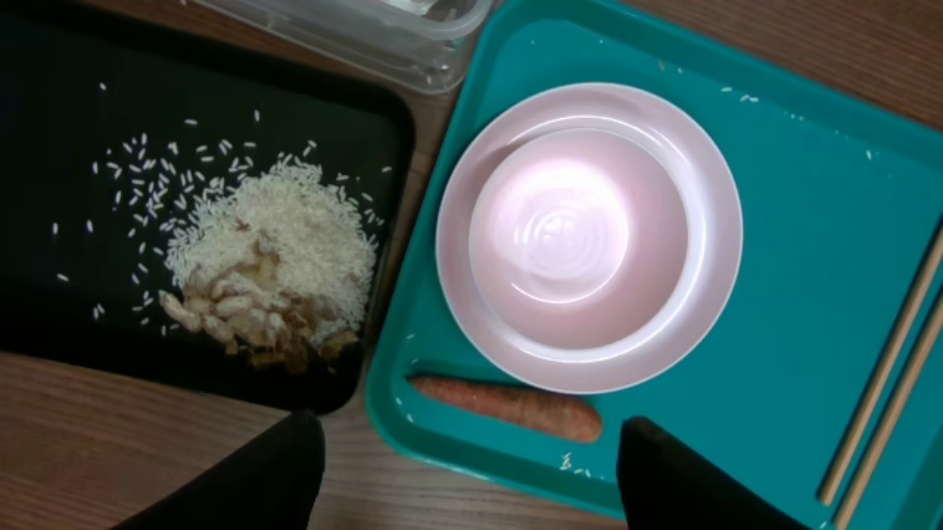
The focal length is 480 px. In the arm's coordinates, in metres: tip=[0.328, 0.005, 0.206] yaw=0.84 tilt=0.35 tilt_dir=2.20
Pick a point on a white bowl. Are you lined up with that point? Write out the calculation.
White bowl: at (568, 221)
Spot straight below the gripper: (446, 285)
Error right in the picture: about 0.074 m
Error up in the picture: about 0.038 m
Picture right, in the arm's axes = (cos(yaw), sin(yaw)) = (cos(0.84), sin(0.84)) = (0.667, 0.745)
Picture up, in the arm's axes = (-sin(yaw), cos(yaw)) = (-0.745, 0.667)
Move = error right * picture right + error up * picture up = 0.074 * (0.667, 0.745) + 0.038 * (-0.745, 0.667) = (0.021, 0.080) m
Target = tip + move = (0.328, 0.005) + (0.021, 0.080) = (0.349, 0.085) m
Length of the move = sqrt(0.021^2 + 0.080^2) = 0.083 m
Lined up (within 0.02 m)? 0.083 >= 0.02, so no
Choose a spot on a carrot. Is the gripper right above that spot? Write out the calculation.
Carrot: at (509, 410)
Spot straight below the gripper: (446, 285)
Error right in the picture: about 0.040 m
Error up in the picture: about -0.079 m
Picture right, in the arm's axes = (cos(yaw), sin(yaw)) = (cos(0.84), sin(0.84)) = (0.667, 0.745)
Picture up, in the arm's axes = (-sin(yaw), cos(yaw)) = (-0.745, 0.667)
Move = error right * picture right + error up * picture up = 0.040 * (0.667, 0.745) + (-0.079) * (-0.745, 0.667) = (0.086, -0.023) m
Target = tip + move = (0.328, 0.005) + (0.086, -0.023) = (0.414, -0.018) m
Length of the move = sqrt(0.086^2 + (-0.023)^2) = 0.089 m
Lined up (within 0.02 m)? 0.089 >= 0.02, so no
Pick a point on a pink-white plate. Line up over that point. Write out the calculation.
Pink-white plate: at (707, 221)
Spot straight below the gripper: (446, 285)
Error right in the picture: about 0.163 m
Error up in the picture: about 0.040 m
Picture right, in the arm's axes = (cos(yaw), sin(yaw)) = (cos(0.84), sin(0.84)) = (0.667, 0.745)
Picture up, in the arm's axes = (-sin(yaw), cos(yaw)) = (-0.745, 0.667)
Move = error right * picture right + error up * picture up = 0.163 * (0.667, 0.745) + 0.040 * (-0.745, 0.667) = (0.079, 0.148) m
Target = tip + move = (0.328, 0.005) + (0.079, 0.148) = (0.407, 0.153) m
Length of the move = sqrt(0.079^2 + 0.148^2) = 0.168 m
Lined up before the move (within 0.02 m)? 0.168 >= 0.02, so no
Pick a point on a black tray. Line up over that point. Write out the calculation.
Black tray: at (89, 296)
Spot straight below the gripper: (446, 285)
Error right in the picture: about -0.217 m
Error up in the picture: about -0.011 m
Picture right, in the arm's axes = (cos(yaw), sin(yaw)) = (cos(0.84), sin(0.84)) = (0.667, 0.745)
Picture up, in the arm's axes = (-sin(yaw), cos(yaw)) = (-0.745, 0.667)
Move = error right * picture right + error up * picture up = -0.217 * (0.667, 0.745) + (-0.011) * (-0.745, 0.667) = (-0.137, -0.169) m
Target = tip + move = (0.328, 0.005) + (-0.137, -0.169) = (0.191, -0.164) m
Length of the move = sqrt((-0.137)^2 + (-0.169)^2) = 0.218 m
Lined up before the move (within 0.02 m)? 0.218 >= 0.02, so no
